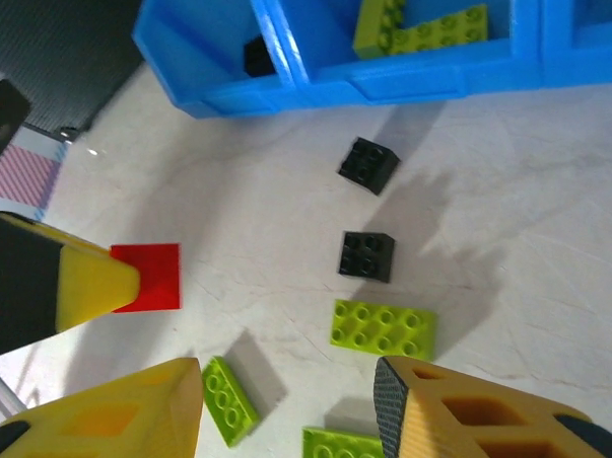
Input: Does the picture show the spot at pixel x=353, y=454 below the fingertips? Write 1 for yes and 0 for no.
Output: 1.
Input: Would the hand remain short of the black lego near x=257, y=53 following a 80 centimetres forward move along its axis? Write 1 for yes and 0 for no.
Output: 0
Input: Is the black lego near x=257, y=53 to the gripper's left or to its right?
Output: Left, I think.
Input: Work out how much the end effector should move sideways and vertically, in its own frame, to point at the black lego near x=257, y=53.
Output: The gripper should go 2.7 centimetres left and 5.5 centimetres up.
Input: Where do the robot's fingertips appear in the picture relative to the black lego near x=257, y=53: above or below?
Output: The robot's fingertips appear below the black lego near x=257, y=53 in the picture.
